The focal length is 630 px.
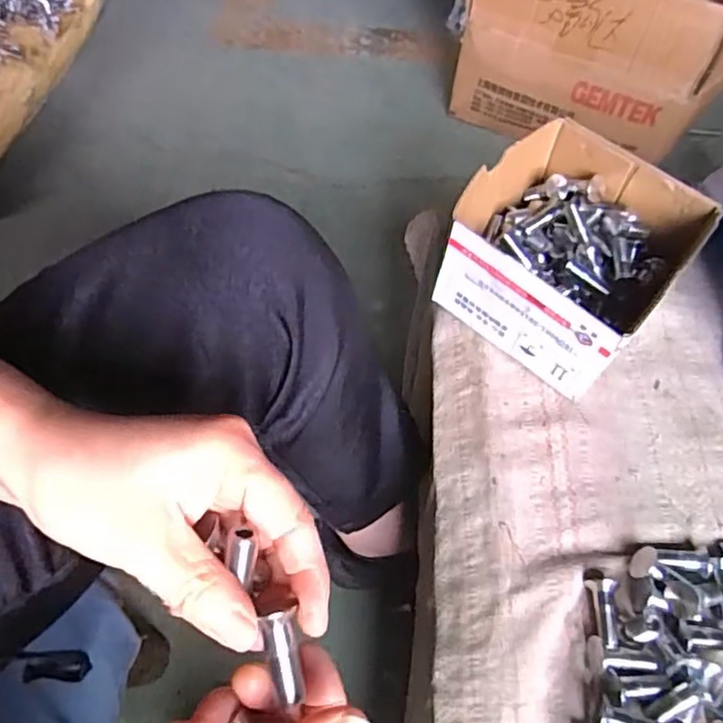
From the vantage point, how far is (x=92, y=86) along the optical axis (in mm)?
1124

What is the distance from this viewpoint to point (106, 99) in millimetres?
1101

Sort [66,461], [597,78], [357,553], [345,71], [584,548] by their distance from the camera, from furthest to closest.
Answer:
[345,71], [597,78], [357,553], [584,548], [66,461]

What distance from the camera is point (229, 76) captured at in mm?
1139

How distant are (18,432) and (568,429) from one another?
12.91 inches

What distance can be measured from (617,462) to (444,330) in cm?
15.0

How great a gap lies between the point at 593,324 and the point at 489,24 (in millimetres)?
745

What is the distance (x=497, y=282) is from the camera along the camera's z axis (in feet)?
1.320

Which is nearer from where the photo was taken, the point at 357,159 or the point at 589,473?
the point at 589,473

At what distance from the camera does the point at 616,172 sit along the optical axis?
0.456 m

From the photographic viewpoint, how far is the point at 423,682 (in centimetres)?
45.4

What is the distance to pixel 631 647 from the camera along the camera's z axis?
341 millimetres

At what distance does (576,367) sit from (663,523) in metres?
0.111

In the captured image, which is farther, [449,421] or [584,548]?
[449,421]

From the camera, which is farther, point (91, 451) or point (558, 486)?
point (558, 486)

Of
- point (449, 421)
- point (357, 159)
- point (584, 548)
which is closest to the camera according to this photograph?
point (584, 548)

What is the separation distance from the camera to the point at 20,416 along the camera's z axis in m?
0.222

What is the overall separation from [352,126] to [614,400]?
2.573 ft

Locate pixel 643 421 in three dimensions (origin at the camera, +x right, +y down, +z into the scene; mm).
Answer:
(195, 41, 427)

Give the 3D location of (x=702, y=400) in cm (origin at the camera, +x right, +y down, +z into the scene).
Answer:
(24.2, 2.7, 43.7)

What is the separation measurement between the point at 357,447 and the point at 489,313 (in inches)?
5.15

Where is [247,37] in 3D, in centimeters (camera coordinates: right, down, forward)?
(-21.7, -62.1, 121.1)

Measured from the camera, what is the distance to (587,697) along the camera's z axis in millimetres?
332
